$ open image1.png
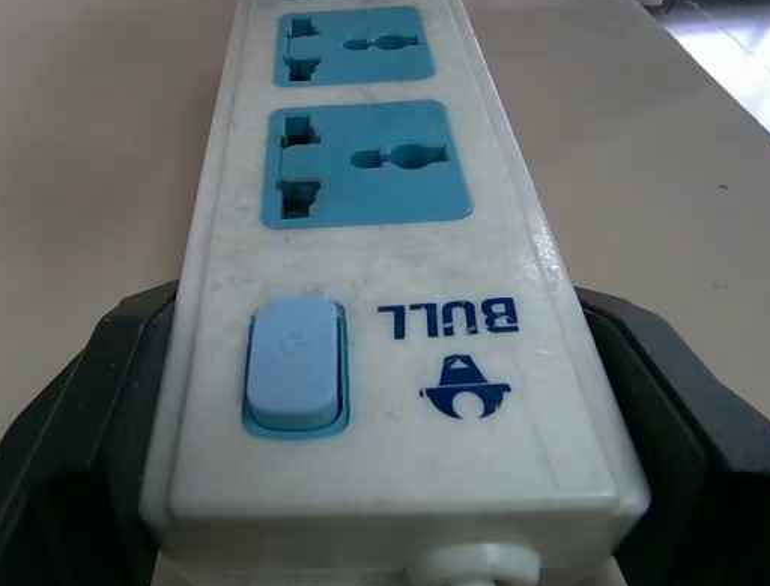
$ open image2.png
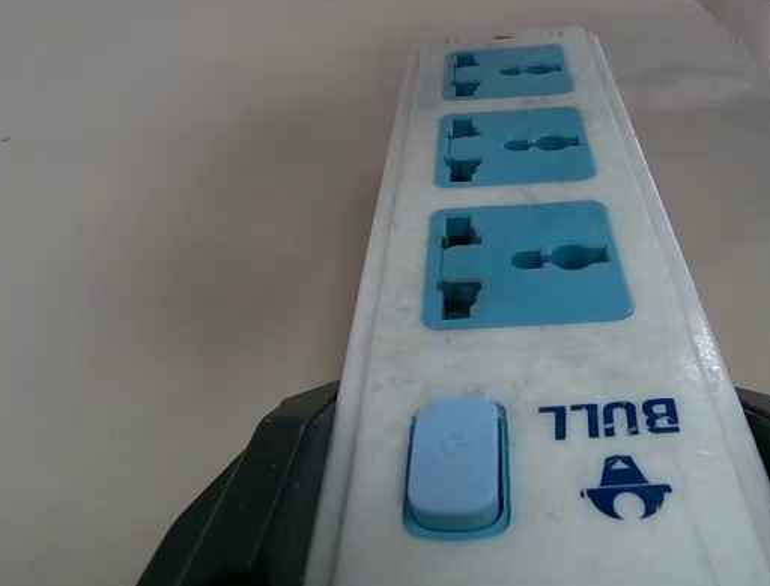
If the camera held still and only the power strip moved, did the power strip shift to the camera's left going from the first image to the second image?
no
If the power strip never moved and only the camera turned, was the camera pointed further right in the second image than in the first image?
no
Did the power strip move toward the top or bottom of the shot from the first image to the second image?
bottom
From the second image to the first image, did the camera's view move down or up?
down
